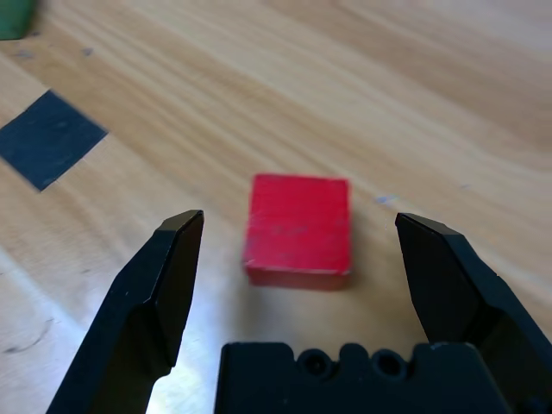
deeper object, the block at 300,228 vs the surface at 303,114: The surface at 303,114.
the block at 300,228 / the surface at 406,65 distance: 5.2 inches.
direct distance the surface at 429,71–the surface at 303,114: 3.1 inches.
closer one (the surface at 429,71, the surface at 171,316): The surface at 171,316.
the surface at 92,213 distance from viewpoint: 6.7 inches.
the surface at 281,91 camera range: 7.7 inches.
